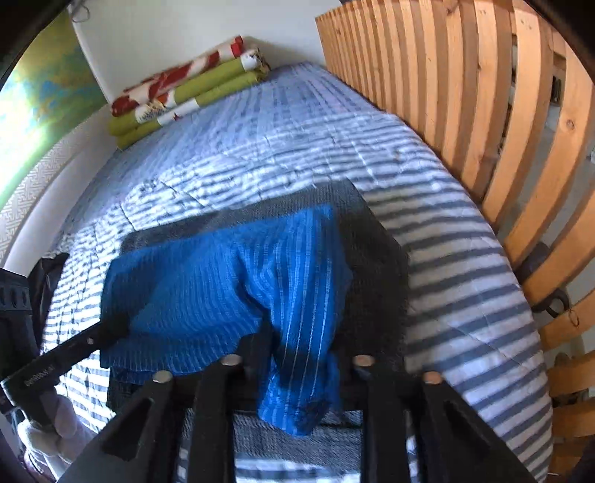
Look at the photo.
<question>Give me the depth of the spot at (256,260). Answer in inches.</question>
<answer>about 5.4 inches</answer>
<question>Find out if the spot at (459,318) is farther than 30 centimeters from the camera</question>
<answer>no</answer>
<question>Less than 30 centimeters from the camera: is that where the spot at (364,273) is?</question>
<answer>yes</answer>
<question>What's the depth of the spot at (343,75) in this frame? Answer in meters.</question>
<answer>about 0.585 meters</answer>
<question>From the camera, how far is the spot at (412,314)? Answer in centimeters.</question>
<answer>about 16.1 centimeters</answer>
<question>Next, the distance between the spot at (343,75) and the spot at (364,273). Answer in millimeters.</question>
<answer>about 764 millimeters</answer>
